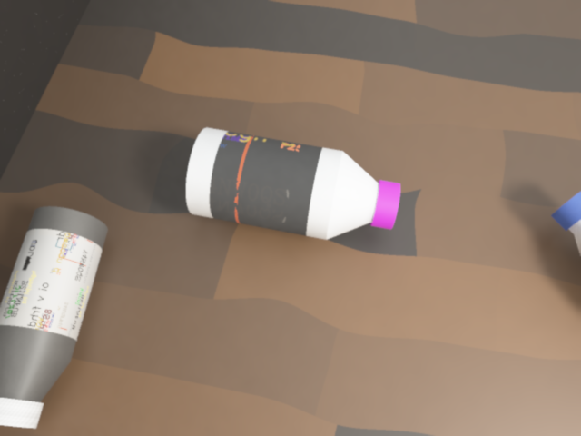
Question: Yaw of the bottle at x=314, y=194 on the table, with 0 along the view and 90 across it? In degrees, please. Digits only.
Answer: 77

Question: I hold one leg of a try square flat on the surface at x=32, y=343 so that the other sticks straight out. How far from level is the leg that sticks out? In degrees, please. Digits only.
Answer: 63

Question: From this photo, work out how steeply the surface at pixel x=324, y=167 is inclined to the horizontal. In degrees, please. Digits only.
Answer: 5

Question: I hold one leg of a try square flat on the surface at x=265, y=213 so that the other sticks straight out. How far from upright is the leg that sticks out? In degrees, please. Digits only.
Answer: 66

